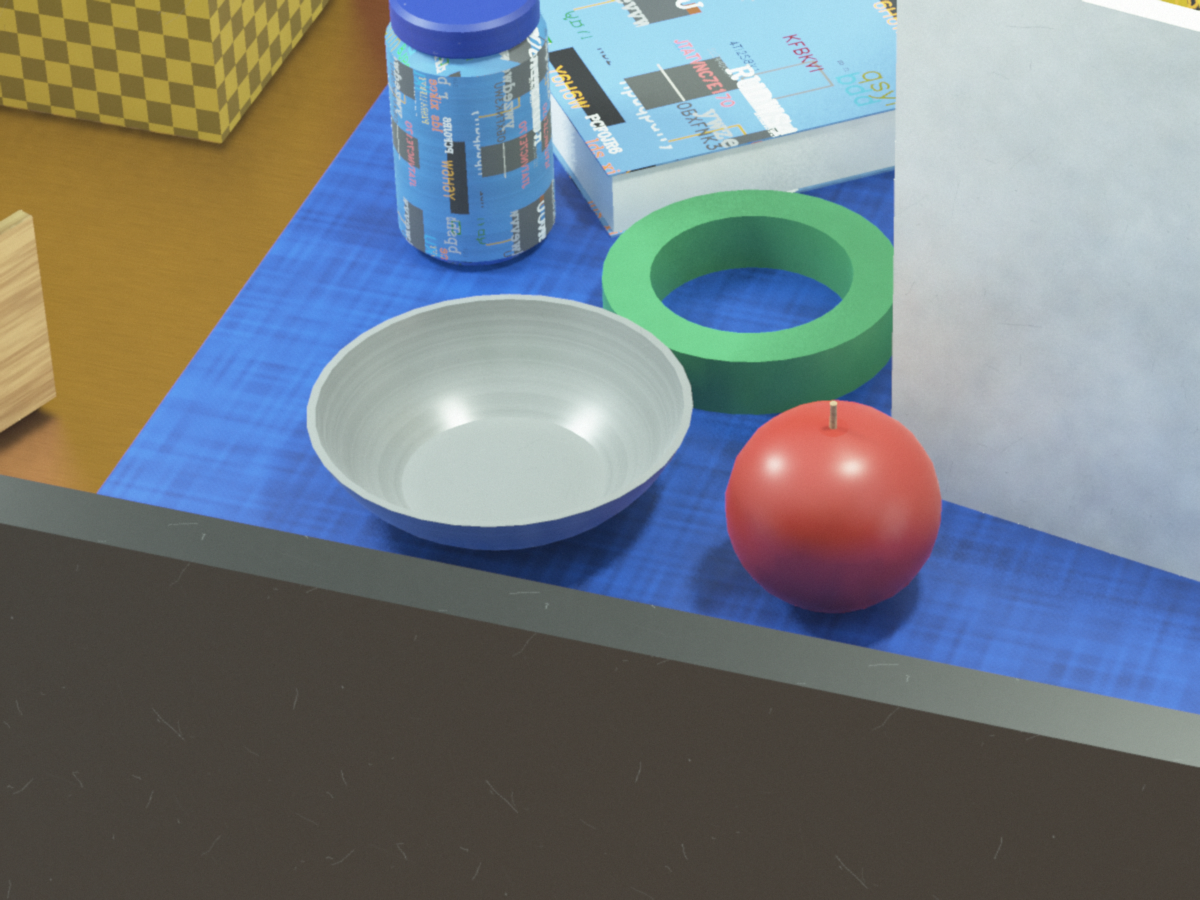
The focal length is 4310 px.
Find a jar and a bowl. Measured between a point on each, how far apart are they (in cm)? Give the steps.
Jar: pixel (471, 127), depth ≈ 161.2 cm
Bowl: pixel (500, 419), depth ≈ 157.2 cm
Offset in the image plane ≈ 11.0 cm
Depth offset = 161.2 − 157.2 = 4.0 cm
Total distance = √(offset in the image plane² + depth offset²) = √(11.0² + 4.0²) = 11.7 cm
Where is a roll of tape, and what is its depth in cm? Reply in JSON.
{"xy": [760, 242], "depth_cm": 164.3}
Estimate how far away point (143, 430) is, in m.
1.58
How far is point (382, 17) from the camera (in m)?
3.47
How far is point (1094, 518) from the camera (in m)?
1.50
